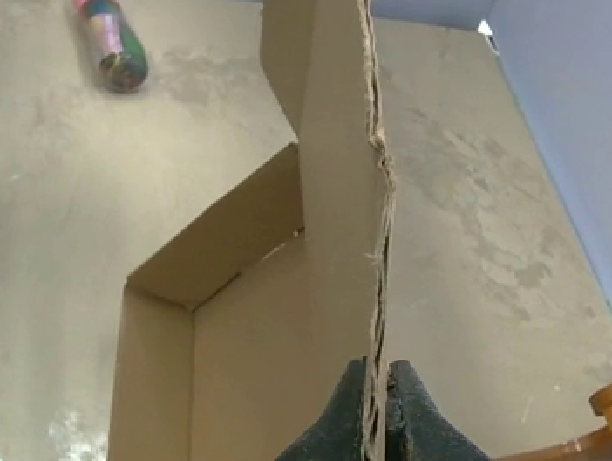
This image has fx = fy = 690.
viewer distance to the point at (152,364):
0.473 meters
farther of the point at (142,63) and the point at (102,360):
The point at (142,63)
range to the point at (231,133):
0.714 meters
